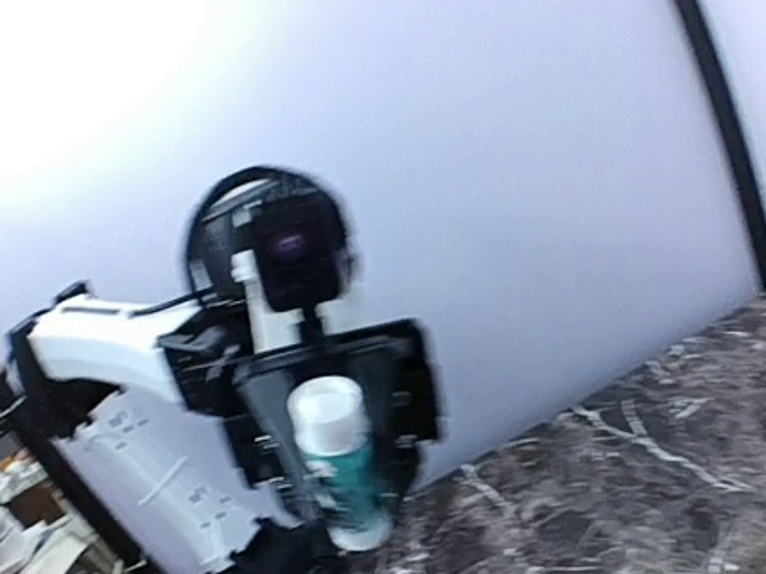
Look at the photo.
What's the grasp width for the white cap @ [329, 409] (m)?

0.024 m.

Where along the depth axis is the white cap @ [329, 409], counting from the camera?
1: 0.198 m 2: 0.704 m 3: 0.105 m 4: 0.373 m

1

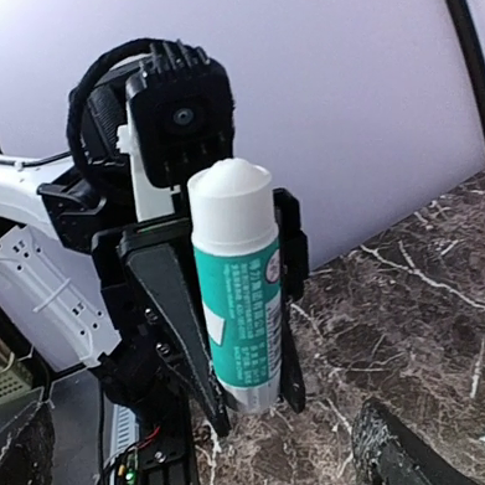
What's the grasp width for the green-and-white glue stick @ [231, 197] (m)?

0.022 m.

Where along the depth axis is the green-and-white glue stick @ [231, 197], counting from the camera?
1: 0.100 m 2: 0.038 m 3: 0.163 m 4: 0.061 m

1

